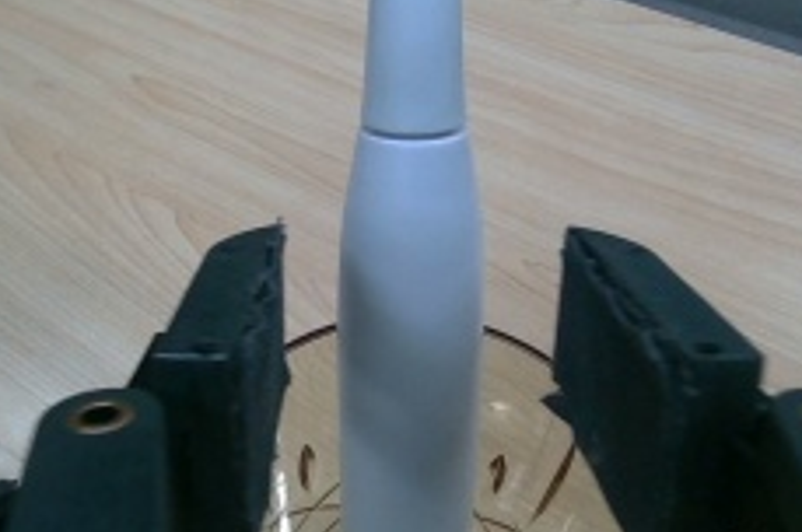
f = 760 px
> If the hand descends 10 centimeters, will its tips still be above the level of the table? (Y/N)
Y
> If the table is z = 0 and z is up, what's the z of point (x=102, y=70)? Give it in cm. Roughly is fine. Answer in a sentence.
It's 0 centimeters up.
